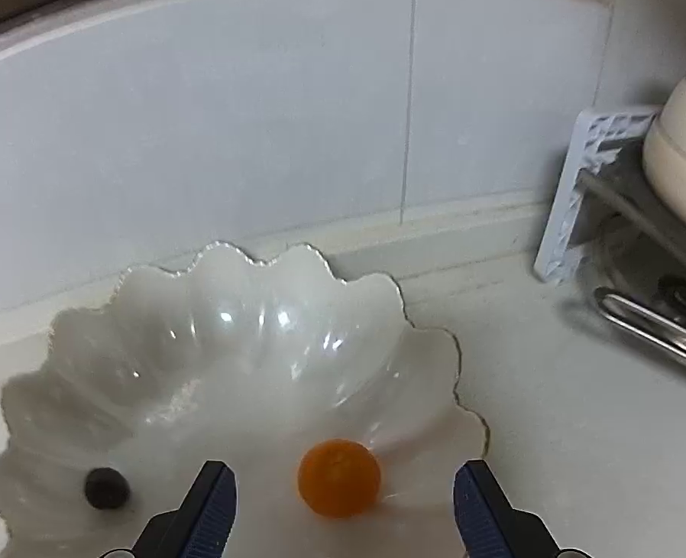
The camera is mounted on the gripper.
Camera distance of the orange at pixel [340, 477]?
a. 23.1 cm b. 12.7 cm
a
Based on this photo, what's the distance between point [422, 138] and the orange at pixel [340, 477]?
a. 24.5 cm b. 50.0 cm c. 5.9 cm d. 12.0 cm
a
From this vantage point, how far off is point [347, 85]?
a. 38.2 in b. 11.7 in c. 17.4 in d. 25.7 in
b
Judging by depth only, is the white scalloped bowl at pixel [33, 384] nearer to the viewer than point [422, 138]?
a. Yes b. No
a
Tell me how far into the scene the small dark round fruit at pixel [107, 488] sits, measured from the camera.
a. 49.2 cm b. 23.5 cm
b
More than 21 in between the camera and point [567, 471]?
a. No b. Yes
a
